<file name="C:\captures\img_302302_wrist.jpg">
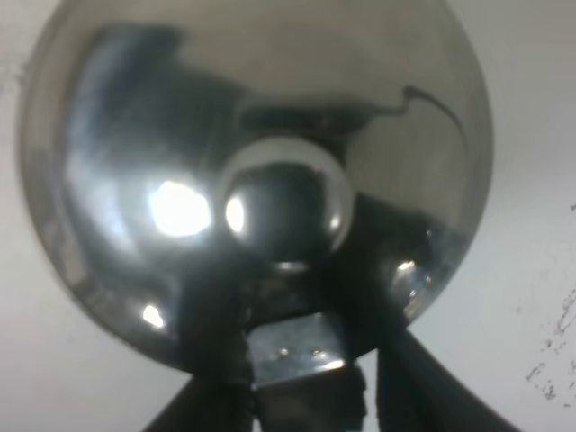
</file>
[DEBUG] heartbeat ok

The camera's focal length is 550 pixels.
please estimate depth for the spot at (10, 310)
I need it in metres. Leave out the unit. 0.191
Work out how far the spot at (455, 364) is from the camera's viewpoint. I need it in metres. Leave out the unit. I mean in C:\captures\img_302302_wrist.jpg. 0.204
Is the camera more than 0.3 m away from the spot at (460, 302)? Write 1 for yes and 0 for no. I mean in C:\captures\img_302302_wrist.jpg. 0
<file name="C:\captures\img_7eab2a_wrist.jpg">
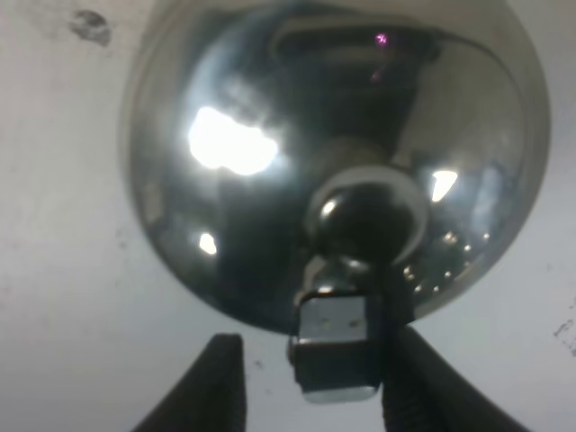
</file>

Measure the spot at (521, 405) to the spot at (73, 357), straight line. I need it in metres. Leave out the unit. 0.179
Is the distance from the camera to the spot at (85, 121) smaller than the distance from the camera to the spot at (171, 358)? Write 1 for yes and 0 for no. 1
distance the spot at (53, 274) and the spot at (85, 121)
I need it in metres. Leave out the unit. 0.058
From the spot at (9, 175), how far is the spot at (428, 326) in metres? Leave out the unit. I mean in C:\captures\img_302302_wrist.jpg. 0.151
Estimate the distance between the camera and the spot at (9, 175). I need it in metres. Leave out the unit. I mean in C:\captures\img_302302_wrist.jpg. 0.177
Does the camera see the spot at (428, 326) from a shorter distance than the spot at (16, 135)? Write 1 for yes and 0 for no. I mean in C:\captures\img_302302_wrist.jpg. 0
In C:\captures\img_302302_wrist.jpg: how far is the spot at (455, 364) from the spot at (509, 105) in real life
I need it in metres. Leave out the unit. 0.095
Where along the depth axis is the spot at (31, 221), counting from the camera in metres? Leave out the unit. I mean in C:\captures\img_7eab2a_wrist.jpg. 0.195
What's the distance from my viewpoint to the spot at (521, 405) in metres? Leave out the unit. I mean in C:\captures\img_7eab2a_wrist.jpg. 0.225
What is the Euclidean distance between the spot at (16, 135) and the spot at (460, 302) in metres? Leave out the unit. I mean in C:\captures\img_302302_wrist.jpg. 0.158
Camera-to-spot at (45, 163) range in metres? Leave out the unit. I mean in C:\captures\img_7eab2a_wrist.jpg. 0.189
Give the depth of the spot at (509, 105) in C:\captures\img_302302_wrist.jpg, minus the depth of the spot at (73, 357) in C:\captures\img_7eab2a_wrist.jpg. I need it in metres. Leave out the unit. -0.035
